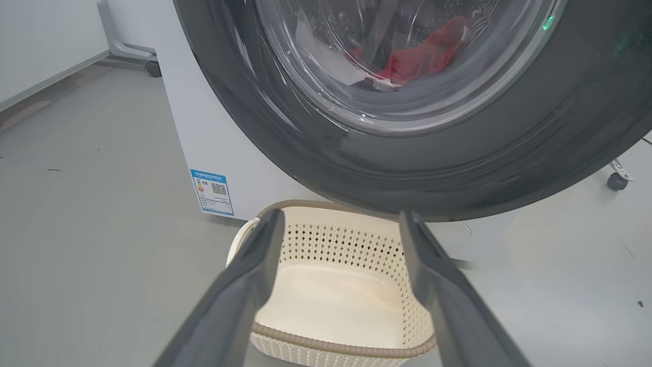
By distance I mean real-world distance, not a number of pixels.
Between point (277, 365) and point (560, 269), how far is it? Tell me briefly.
That's roughly 609 millimetres.
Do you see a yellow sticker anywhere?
no
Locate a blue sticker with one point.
(212, 191)
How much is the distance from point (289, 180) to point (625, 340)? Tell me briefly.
About 672 millimetres apart.
